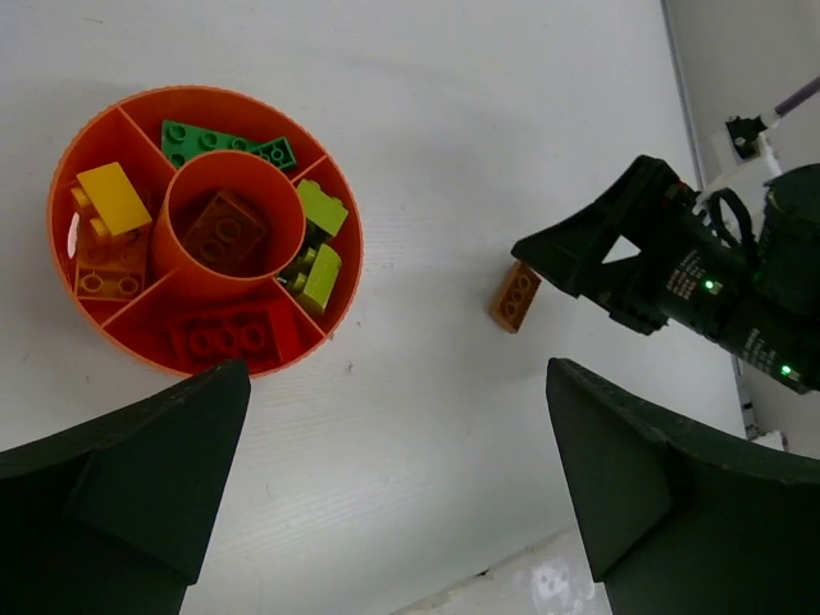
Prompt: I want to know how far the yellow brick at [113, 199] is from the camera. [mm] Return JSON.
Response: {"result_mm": 231}

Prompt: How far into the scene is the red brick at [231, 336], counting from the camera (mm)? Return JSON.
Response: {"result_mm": 259}

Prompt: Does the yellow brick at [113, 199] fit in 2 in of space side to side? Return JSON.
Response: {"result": true}

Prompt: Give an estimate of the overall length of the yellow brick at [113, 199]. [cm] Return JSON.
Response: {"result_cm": 3.2}

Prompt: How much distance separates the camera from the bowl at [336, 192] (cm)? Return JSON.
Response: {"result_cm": 28.8}

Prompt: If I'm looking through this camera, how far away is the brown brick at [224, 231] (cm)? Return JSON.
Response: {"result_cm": 27.2}

